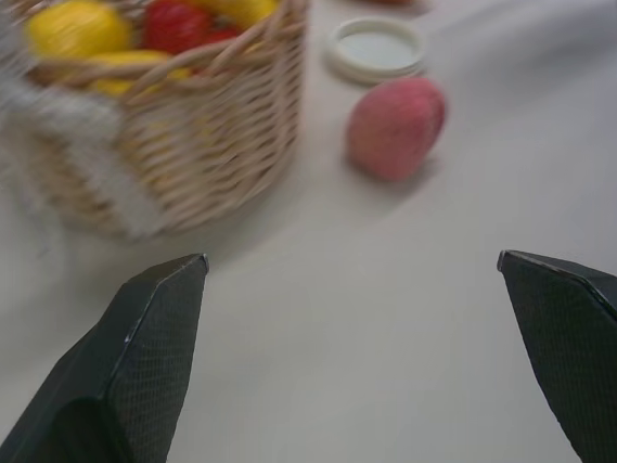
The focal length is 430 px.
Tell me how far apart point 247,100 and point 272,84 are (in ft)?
0.048

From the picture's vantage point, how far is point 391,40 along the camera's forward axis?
1.225 feet

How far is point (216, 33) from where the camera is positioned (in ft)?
0.996

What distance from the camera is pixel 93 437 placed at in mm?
56

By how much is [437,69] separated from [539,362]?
1.047 ft

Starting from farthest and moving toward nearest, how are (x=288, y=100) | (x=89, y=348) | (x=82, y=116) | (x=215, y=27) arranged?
1. (x=215, y=27)
2. (x=288, y=100)
3. (x=82, y=116)
4. (x=89, y=348)

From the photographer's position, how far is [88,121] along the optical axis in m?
0.164

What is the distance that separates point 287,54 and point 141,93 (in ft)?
0.230

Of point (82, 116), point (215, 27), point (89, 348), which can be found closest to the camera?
point (89, 348)

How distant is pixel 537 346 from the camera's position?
0.282 ft

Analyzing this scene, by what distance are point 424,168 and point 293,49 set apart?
0.126 m

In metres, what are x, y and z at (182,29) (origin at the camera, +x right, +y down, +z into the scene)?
(-0.085, -0.137, 0.289)

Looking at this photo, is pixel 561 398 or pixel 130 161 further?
pixel 130 161

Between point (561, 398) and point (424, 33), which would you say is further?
point (424, 33)

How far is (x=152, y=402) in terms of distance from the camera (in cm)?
6.7

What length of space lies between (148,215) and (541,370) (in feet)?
0.622

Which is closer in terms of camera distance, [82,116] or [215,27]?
[82,116]

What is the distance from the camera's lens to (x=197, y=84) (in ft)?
0.567

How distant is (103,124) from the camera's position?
167 mm

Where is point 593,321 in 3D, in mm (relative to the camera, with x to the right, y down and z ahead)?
(47, 15, 69)

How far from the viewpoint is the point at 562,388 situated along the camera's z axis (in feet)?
0.253

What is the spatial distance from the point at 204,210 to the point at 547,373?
18.7 centimetres

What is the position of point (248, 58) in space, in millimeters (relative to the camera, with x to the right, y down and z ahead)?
(-25, -72, 179)
